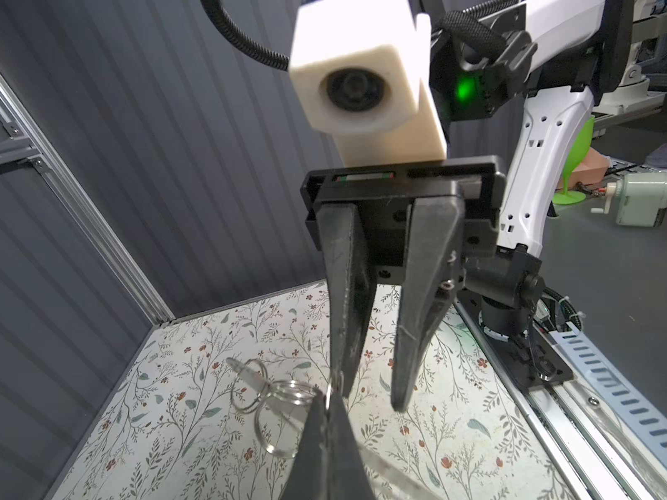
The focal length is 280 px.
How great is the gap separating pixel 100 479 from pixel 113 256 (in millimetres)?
439

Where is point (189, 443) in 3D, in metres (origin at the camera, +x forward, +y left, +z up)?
(0.440, 0.230, -0.289)

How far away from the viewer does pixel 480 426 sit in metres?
0.359

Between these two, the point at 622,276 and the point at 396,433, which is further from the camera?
the point at 622,276

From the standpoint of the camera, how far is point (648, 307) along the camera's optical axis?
42.4 centimetres

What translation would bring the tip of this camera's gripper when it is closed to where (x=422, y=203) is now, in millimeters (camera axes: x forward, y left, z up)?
(30, -42, 70)

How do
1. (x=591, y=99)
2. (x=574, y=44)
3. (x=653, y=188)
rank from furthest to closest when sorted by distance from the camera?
1. (x=653, y=188)
2. (x=591, y=99)
3. (x=574, y=44)

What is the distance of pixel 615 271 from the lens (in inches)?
19.24

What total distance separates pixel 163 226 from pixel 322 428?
72.4cm

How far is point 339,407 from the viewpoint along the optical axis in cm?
8.5

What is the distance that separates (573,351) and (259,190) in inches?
24.22

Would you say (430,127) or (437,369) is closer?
(430,127)

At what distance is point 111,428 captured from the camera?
500 millimetres

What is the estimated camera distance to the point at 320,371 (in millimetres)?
486

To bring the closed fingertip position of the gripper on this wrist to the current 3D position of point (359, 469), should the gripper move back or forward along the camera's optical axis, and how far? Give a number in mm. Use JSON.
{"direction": "back", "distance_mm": 30}

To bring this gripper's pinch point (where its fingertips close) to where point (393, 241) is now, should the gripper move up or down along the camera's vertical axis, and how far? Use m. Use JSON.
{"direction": "up", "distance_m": 0.056}

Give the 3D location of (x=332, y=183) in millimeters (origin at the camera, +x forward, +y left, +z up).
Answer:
(151, 1, 33)

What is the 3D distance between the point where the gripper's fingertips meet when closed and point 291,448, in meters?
0.372

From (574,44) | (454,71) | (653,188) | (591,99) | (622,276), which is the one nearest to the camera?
(454,71)

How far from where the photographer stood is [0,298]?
17.80 inches

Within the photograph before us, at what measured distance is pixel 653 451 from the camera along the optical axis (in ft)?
0.987

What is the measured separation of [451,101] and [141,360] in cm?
75.5

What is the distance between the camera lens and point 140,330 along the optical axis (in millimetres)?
715

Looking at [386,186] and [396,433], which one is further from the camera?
[396,433]

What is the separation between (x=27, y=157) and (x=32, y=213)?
0.102m

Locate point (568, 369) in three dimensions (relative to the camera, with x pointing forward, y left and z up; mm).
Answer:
(378, -308, -146)

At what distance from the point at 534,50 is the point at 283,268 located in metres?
0.630
